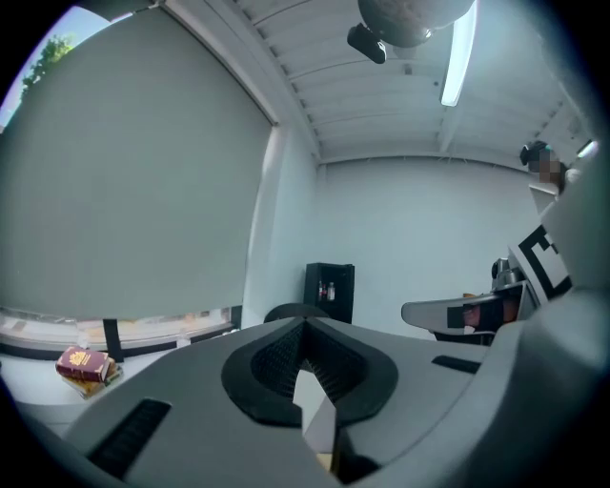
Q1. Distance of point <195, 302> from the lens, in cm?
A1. 74.8 centimetres

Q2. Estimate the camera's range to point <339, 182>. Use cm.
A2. 221.0 centimetres

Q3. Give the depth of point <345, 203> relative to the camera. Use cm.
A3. 211.0 centimetres

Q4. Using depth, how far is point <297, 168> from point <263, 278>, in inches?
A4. 52.1 inches

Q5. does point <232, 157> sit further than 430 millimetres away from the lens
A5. yes

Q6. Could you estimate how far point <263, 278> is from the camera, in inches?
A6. 43.2 inches

